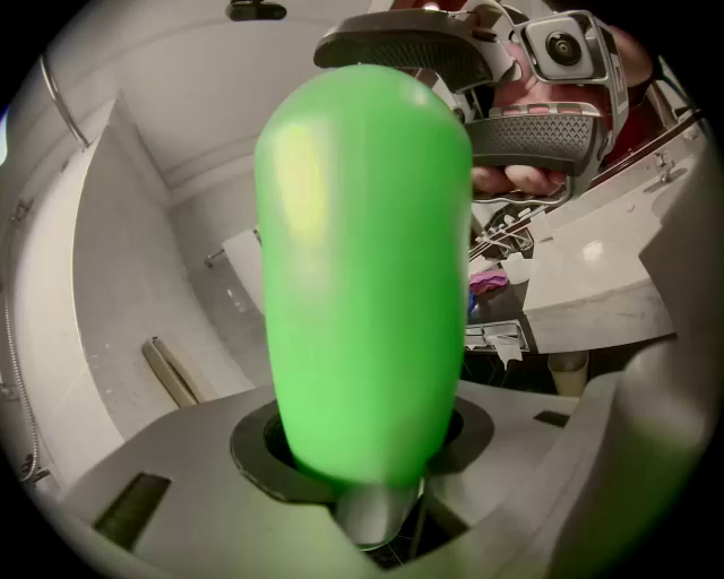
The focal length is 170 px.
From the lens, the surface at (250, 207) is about 29.8in away.
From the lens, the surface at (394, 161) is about 1.4in away.
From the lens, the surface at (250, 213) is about 29.5in away.
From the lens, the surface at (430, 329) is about 1.8in away.
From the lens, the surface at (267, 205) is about 1.9in away.
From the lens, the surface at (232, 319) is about 23.9in away.
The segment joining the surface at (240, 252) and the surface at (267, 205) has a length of 29.0in.
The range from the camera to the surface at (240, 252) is 24.1in.
